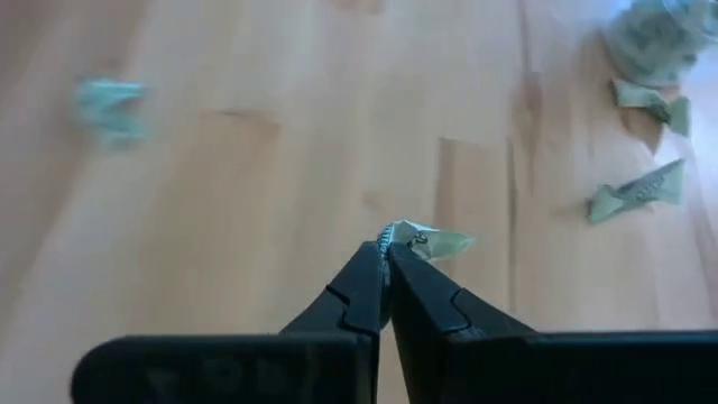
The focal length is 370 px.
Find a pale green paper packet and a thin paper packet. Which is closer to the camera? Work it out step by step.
Pale green paper packet: pixel (634, 95), depth ≈ 24.3 cm
Thin paper packet: pixel (106, 94), depth ≈ 17.7 cm
Depths: 17.7 < 24.3
Closer to the camera: thin paper packet
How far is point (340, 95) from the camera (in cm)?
21.2
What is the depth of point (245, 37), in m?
0.215
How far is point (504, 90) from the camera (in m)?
0.233
